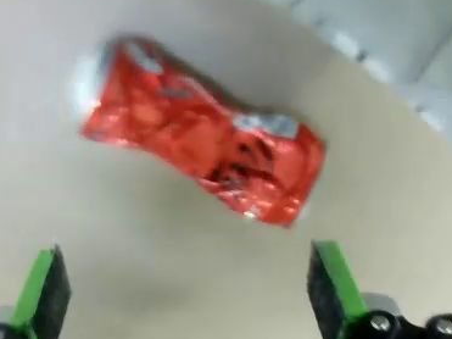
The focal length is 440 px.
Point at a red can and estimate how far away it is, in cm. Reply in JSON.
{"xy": [199, 135], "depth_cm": 20.5}
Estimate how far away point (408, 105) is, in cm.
24.2
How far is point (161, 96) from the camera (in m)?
0.20
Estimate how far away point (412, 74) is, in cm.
111.6
